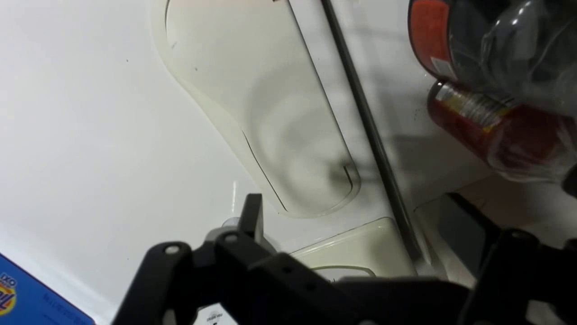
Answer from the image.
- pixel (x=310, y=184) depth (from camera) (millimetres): 420
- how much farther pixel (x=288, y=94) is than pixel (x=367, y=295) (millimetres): 266
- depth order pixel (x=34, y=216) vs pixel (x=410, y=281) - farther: pixel (x=34, y=216)
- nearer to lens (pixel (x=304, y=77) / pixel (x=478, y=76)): pixel (x=478, y=76)
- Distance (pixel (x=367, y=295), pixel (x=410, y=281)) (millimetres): 16
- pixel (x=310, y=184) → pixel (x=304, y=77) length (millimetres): 138
